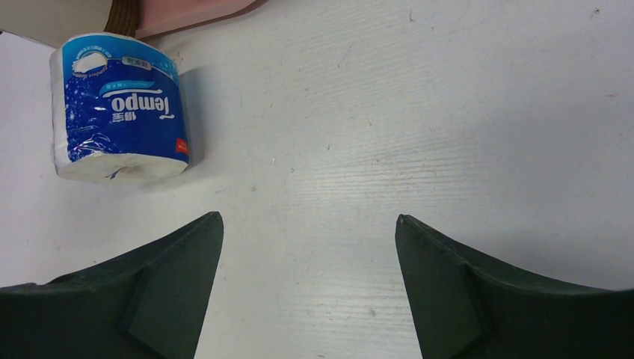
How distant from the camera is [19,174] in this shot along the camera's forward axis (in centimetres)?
50.9

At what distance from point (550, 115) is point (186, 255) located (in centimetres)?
22.1

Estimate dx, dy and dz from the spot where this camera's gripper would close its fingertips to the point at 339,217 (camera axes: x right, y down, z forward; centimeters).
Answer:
(2.3, 1.2, 10.8)

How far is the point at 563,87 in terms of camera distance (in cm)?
19.8

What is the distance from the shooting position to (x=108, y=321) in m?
0.07

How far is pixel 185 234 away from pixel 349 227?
161 mm

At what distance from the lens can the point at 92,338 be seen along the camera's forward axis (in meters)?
0.06

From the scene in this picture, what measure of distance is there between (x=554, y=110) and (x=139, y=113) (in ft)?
1.01

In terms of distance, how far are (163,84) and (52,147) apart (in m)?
0.11

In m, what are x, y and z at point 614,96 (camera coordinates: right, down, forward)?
(0.174, -0.048, 0.187)

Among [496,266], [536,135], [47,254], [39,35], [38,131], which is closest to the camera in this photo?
[496,266]

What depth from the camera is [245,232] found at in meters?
0.30

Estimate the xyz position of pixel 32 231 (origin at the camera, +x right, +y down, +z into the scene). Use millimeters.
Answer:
(-418, 78, 475)

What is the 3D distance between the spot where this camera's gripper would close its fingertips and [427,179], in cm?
11.7

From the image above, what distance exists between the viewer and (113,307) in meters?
0.07

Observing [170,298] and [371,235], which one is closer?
[170,298]

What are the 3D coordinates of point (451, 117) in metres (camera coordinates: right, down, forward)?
(0.096, -0.043, 0.227)

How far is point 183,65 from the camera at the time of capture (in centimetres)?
35.7

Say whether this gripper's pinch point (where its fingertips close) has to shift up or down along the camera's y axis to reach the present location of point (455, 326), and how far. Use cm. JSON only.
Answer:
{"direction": "down", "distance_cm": 2.1}

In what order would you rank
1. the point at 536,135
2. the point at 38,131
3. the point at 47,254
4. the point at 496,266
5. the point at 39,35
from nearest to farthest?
the point at 496,266 < the point at 536,135 < the point at 39,35 < the point at 47,254 < the point at 38,131

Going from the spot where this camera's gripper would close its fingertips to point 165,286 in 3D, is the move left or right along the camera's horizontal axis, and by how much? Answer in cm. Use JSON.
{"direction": "left", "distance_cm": 3.9}

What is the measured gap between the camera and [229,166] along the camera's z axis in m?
0.31

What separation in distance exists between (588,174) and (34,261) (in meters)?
0.64

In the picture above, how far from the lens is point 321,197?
267 mm

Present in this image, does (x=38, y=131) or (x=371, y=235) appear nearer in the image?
(x=371, y=235)

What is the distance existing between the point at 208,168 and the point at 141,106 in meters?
0.08

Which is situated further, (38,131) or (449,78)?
(38,131)
